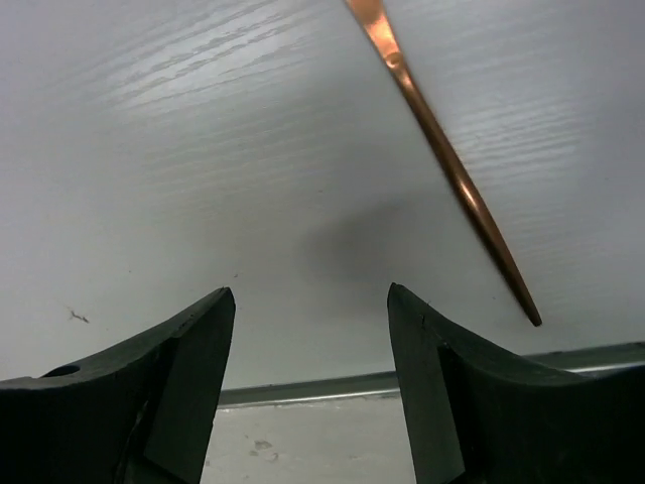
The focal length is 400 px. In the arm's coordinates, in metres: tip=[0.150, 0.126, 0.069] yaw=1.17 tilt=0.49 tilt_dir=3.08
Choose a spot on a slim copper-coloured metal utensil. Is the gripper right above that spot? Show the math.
Slim copper-coloured metal utensil: at (370, 14)
Where the gripper would land: (331, 244)
Error right in the image ≈ 0.017 m
Error up in the image ≈ 0.096 m
Image right, in the arm's axes = (cos(yaw), sin(yaw)) = (cos(1.17), sin(1.17)) = (0.390, 0.921)
Image up, in the arm's axes = (-sin(yaw), cos(yaw)) = (-0.921, 0.390)
Move = error right · image right + error up · image up = 0.017 · (0.390, 0.921) + 0.096 · (-0.921, 0.390) = (-0.082, 0.053) m
Goal = tip + move = (0.150, 0.126) + (-0.082, 0.053) = (0.068, 0.179) m
Distance to move = √((-0.082)² + 0.053²) = 0.098 m
Lined up (within 0.02 m)? 0.098 ≥ 0.02, so no
